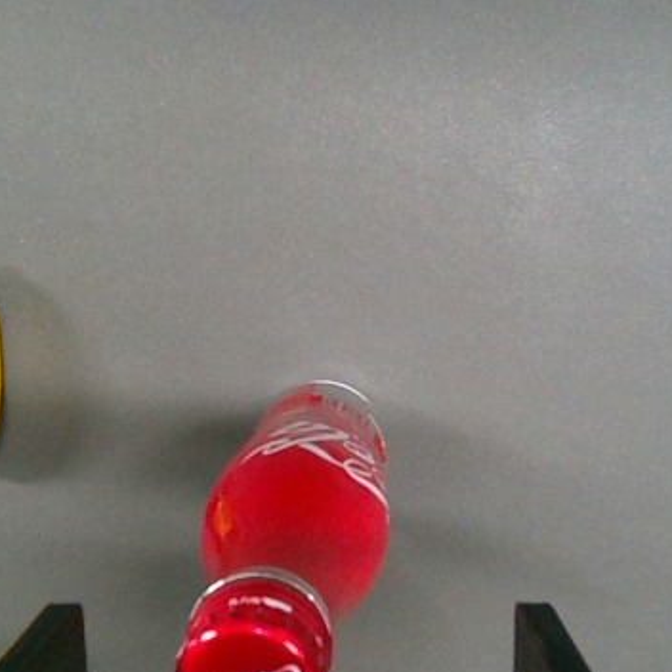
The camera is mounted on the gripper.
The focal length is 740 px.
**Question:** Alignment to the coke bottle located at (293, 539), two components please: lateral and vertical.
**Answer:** right by 0 millimeters and up by 15 millimeters

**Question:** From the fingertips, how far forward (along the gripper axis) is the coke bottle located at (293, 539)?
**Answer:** 6 millimeters

